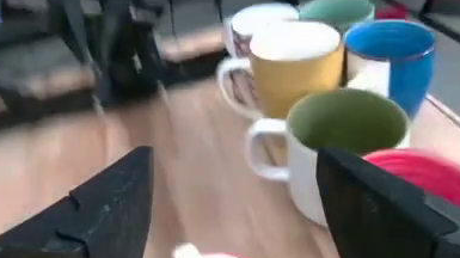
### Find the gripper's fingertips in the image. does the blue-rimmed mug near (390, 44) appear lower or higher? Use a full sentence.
In the image, the blue-rimmed mug near (390, 44) appears higher than the gripper's fingertips.

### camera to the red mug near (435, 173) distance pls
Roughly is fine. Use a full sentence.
From the viewpoint of this photo, the red mug near (435, 173) is 25 cm away.

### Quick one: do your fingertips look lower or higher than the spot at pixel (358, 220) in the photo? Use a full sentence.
In the photo, the fingertips appear higher than the spot at pixel (358, 220).

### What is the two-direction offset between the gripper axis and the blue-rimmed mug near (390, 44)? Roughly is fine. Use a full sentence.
The sideways and vertical offset from the gripper's axis to the blue-rimmed mug near (390, 44) is 18 cm to the right and 4 cm down.

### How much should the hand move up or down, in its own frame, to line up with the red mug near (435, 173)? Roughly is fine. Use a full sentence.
In the eye-in-hand camera, the up/down gap between the gripper's aim and the red mug near (435, 173) is 8 cm down.

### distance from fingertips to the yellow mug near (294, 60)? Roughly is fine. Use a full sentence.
Right now, the yellow mug near (294, 60) is 26 cm from the gripper tips.

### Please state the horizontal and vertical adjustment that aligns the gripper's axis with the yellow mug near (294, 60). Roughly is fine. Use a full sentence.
In the end effector's frame, pointing the fingers straight at the yellow mug near (294, 60) calls for a shift of 7 cm to the right and 4 cm down.

